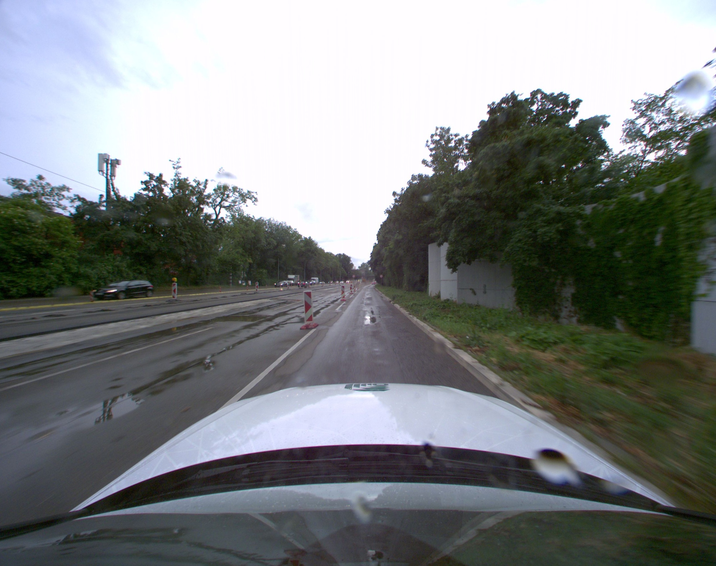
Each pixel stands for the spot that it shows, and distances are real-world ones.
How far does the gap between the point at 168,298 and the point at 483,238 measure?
929 inches

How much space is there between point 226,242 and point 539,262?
197ft

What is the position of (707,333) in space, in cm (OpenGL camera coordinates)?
(607, -91, -472)

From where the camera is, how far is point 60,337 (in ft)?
24.4

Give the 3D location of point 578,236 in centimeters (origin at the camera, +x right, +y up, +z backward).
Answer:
(678, 140, -843)

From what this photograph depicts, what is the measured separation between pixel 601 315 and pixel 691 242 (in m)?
4.39

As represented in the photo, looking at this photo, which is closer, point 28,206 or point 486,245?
point 486,245

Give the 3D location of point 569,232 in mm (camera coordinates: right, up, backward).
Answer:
(6630, 1542, -8602)

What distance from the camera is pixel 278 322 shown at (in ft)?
33.9

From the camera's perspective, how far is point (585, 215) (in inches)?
363

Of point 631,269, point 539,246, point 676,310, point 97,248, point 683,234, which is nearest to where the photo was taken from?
point 683,234

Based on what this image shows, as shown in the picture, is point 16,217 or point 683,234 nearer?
point 683,234

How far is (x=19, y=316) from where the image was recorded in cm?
1059

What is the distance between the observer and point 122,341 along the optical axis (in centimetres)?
704

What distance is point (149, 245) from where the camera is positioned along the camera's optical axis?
26.8 m

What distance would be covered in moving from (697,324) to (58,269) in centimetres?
3276

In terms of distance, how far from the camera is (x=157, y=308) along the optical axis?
45.7ft

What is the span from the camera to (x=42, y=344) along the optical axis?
266 inches

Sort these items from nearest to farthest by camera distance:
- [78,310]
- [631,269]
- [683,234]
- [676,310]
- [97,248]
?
[683,234], [676,310], [631,269], [78,310], [97,248]

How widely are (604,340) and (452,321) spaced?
14.3 feet

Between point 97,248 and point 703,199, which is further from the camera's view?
point 97,248

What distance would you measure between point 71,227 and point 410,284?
31.2m

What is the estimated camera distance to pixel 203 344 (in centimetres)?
678
